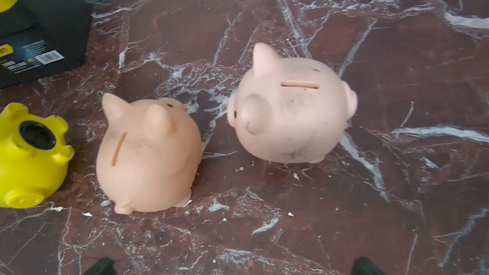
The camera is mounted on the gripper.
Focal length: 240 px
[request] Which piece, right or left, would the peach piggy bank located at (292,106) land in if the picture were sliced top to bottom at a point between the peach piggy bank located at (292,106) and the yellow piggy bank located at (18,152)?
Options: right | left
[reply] right
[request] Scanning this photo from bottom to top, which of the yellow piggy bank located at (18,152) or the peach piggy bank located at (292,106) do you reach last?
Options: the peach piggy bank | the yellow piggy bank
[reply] the peach piggy bank
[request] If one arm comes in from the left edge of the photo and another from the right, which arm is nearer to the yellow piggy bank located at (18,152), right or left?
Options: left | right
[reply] left
